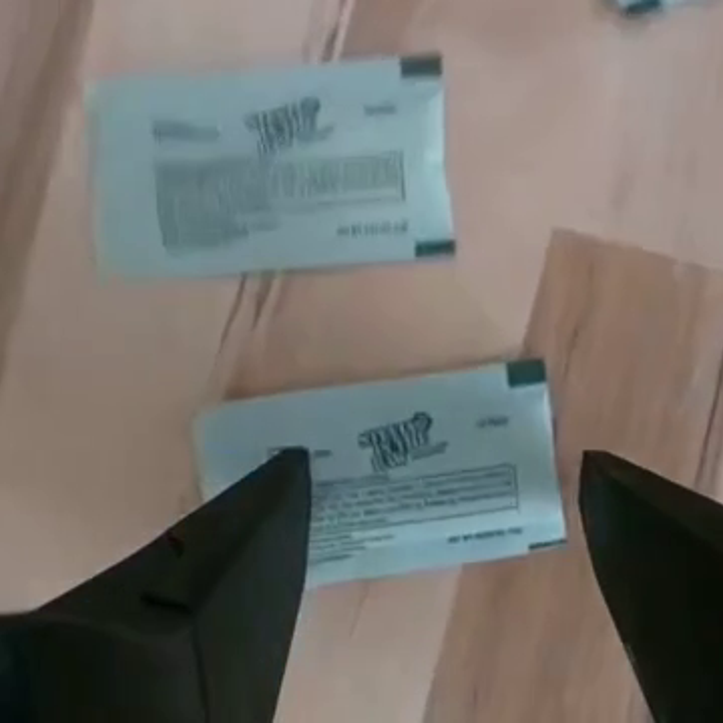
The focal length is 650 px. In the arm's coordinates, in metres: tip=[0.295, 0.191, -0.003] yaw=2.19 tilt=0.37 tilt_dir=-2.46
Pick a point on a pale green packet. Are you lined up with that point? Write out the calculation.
Pale green packet: at (380, 472)
Going straight down, the gripper lands at: (458, 473)
Offset right in the picture ≈ -0.014 m
Offset up in the picture ≈ 0.000 m
Picture right, in the arm's axes = (cos(yaw), sin(yaw)) = (cos(2.19), sin(2.19)) = (-0.580, 0.814)
Picture up, in the arm's axes = (-sin(yaw), cos(yaw)) = (-0.814, -0.580)
Move = offset right × picture right + offset up × picture up = -0.014 × (-0.580, 0.814) + 0.000 × (-0.814, -0.580) = (0.008, -0.011) m
Target = tip + move = (0.295, 0.191) + (0.008, -0.011) = (0.303, 0.180) m
Distance to move = √(0.008² + (-0.011)²) = 0.014 m
Lined up (within 0.02 m)? 0.014 < 0.02, so yes
